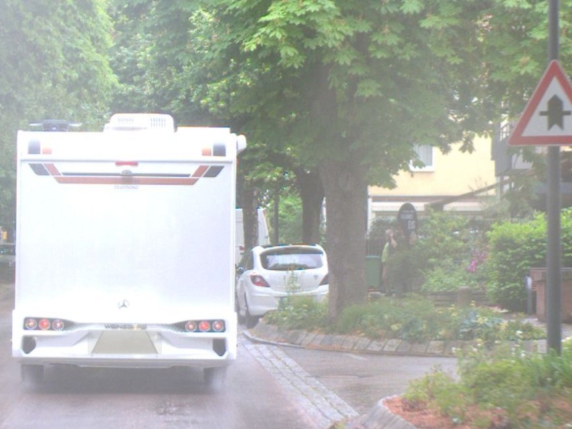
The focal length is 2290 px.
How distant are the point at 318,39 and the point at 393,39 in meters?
1.20

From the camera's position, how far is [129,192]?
2243 cm

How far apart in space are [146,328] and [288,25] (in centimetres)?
781

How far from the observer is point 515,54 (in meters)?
30.3

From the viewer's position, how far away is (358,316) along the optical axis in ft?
111

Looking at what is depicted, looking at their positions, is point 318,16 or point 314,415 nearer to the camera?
point 314,415

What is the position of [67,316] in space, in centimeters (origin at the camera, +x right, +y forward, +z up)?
(-214, 2236, -99)

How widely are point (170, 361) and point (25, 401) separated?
68.0 inches

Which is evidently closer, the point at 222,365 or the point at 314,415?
the point at 314,415

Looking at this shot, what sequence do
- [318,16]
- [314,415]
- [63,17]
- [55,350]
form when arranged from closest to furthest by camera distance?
[314,415] → [55,350] → [318,16] → [63,17]

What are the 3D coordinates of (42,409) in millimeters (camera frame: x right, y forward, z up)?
(-2183, 20462, -1738)

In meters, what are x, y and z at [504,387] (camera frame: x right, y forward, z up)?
(1.73, 18.23, -1.36)

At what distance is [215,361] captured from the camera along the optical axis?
73.5 ft

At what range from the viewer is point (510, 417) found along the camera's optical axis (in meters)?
16.5

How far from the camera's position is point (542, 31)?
3049cm

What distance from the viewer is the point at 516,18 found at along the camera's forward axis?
32835 millimetres

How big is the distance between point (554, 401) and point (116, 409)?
296 inches

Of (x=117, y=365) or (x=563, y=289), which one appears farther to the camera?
(x=563, y=289)

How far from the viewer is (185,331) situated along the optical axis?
2238cm

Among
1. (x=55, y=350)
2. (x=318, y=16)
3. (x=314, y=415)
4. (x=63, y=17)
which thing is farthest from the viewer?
(x=63, y=17)

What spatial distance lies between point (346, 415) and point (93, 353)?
3039mm

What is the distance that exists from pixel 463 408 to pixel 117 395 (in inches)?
248

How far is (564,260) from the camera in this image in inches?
1706
